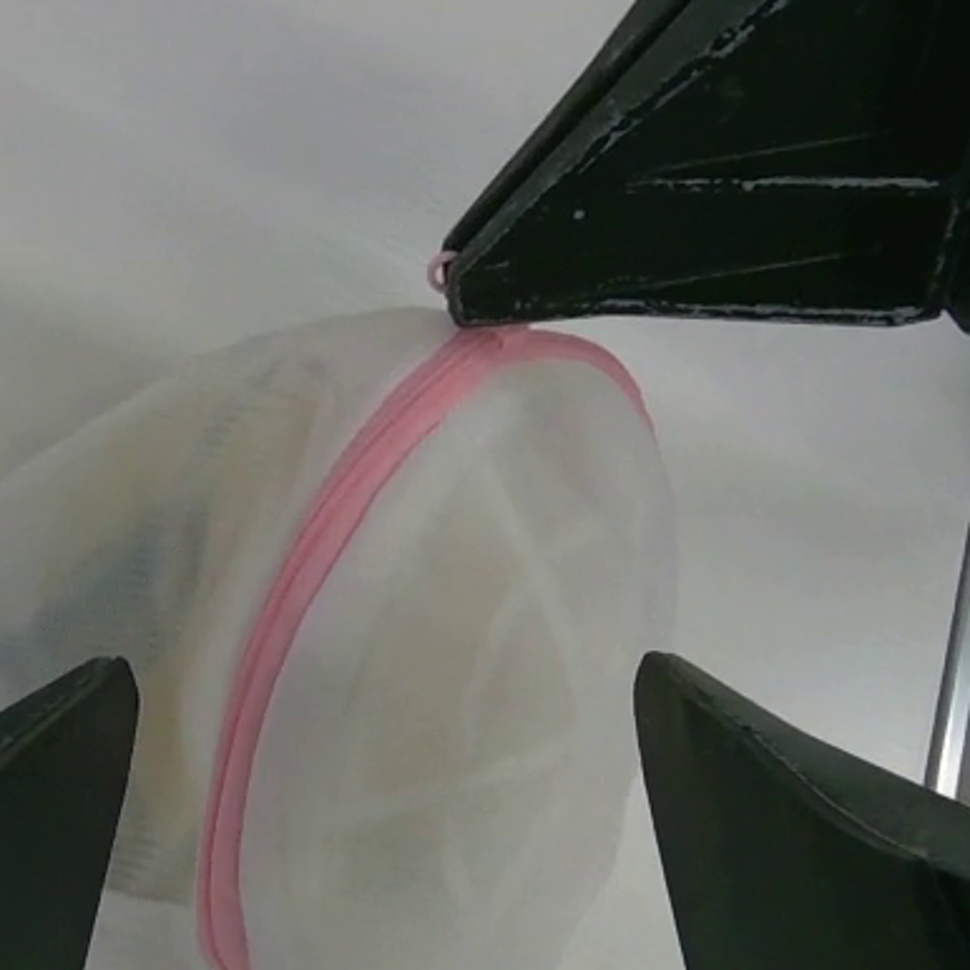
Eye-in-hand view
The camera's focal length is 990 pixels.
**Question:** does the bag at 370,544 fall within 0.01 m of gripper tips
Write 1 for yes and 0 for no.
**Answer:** 0

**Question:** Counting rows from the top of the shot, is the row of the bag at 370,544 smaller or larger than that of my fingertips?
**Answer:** smaller

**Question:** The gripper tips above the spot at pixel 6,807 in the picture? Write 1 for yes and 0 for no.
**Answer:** 1

